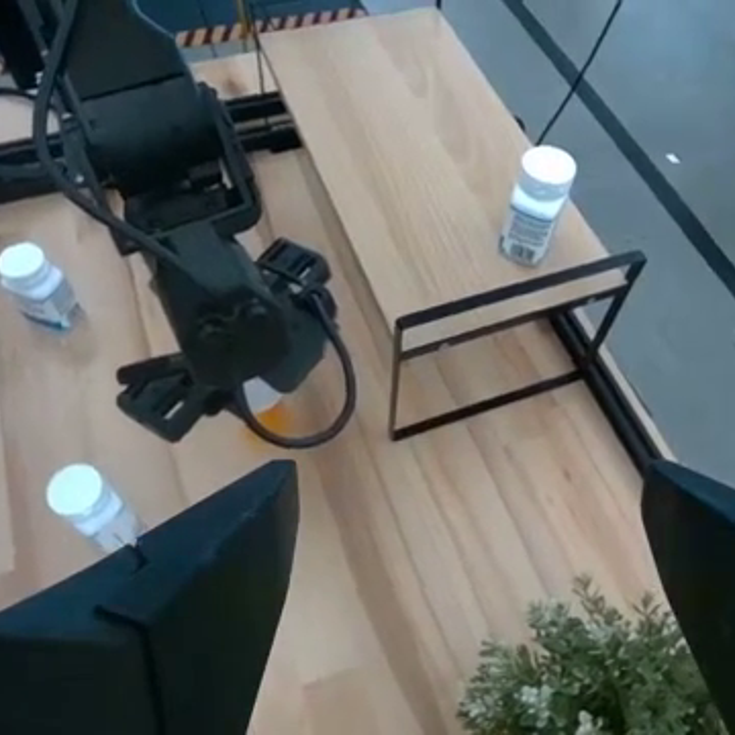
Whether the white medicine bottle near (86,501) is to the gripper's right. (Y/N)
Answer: N
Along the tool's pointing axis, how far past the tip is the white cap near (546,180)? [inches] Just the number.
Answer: 15.4
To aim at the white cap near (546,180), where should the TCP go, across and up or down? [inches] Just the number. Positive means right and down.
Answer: (+3.2, -0.7)
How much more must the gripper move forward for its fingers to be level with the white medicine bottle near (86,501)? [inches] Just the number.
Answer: 12.4
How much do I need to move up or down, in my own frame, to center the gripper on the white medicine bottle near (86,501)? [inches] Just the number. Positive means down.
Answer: +7.8
